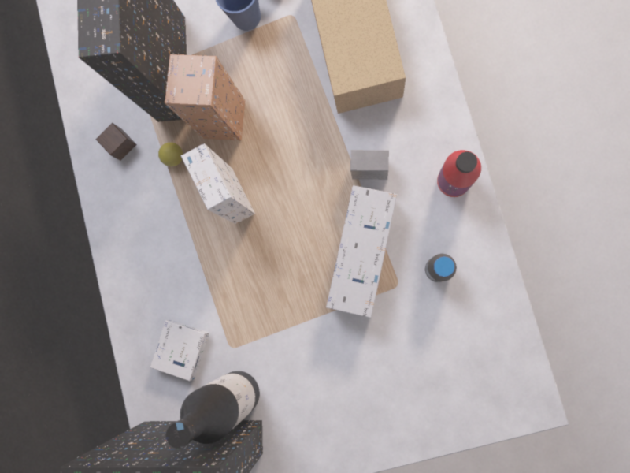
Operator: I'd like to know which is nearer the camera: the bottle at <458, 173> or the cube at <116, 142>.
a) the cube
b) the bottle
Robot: b
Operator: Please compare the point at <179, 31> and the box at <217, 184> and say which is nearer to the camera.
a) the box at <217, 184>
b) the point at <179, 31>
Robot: a
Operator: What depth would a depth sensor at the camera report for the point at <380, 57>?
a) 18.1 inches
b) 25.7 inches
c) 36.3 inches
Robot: c
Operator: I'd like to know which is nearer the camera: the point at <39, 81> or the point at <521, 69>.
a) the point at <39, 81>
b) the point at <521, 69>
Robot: a
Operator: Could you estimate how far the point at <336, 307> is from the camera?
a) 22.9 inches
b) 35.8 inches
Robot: b
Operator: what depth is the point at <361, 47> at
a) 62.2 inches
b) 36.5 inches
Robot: b
